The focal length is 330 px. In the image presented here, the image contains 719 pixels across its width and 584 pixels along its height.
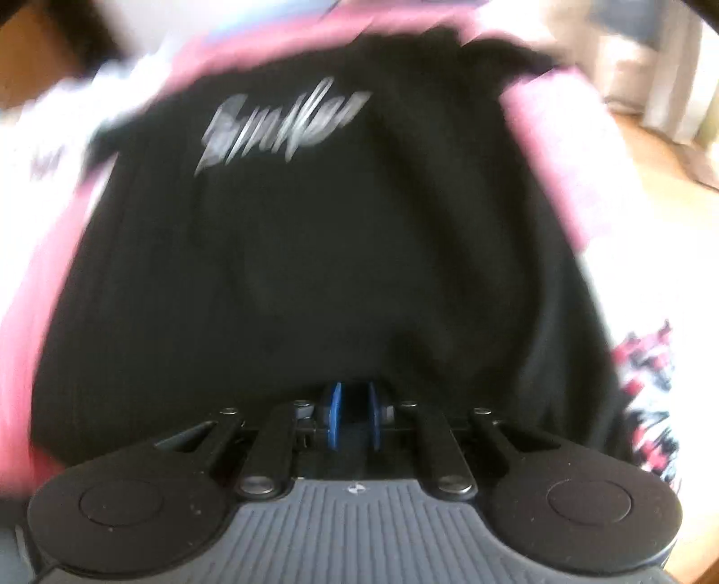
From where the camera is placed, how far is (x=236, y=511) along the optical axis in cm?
5.0

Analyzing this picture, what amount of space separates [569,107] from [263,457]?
0.362m

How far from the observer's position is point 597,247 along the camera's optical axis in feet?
0.597

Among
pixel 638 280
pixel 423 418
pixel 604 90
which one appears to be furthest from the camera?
pixel 604 90

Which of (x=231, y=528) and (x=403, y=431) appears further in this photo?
(x=403, y=431)

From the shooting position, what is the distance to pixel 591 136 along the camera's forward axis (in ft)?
0.707

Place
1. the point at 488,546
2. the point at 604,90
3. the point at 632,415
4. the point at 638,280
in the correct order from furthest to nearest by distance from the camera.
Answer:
1. the point at 604,90
2. the point at 638,280
3. the point at 632,415
4. the point at 488,546

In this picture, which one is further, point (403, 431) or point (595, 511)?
point (403, 431)

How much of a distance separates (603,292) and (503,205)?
0.091 m

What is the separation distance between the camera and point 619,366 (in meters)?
0.153

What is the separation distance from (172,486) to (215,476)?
0.011 metres

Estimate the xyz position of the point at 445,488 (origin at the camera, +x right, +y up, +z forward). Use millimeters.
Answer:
(17, -36, 58)

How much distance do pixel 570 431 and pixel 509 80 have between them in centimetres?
31.2

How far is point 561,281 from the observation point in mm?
181

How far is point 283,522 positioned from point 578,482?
0.198 feet

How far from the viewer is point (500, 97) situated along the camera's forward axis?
246 mm

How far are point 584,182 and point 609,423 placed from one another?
6.94 inches

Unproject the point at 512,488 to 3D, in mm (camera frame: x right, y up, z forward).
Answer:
(32, -37, 56)

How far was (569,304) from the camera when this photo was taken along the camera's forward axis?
175 millimetres

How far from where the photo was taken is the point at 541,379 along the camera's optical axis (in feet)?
0.543

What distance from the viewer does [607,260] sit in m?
0.177

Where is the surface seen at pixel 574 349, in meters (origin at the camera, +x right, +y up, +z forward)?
(0.128, -0.024, 0.166)
